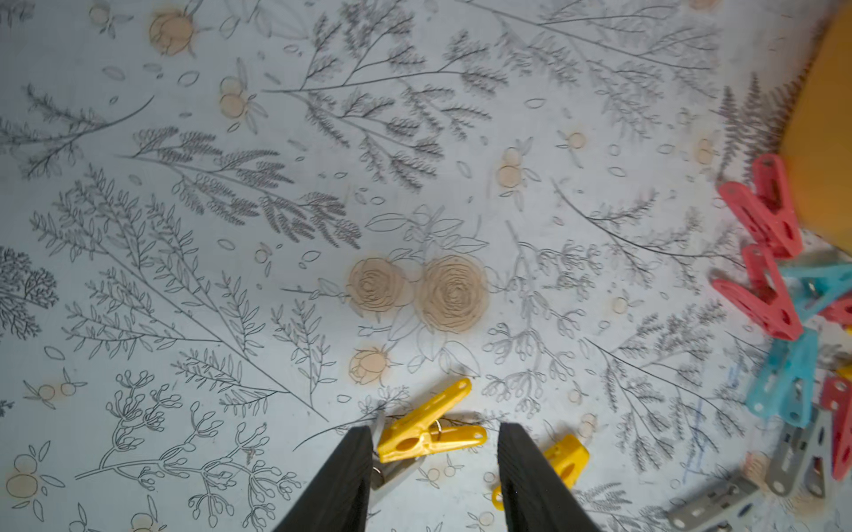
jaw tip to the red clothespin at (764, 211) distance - 0.21 m
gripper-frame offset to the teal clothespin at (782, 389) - right by 0.20 m; down by 0.05 m; forward by 0.06 m
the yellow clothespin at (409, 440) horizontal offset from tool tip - left by 0.01 m
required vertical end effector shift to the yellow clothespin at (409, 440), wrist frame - down by 0.05 m
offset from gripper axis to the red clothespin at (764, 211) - right by 0.18 m; up by 0.04 m
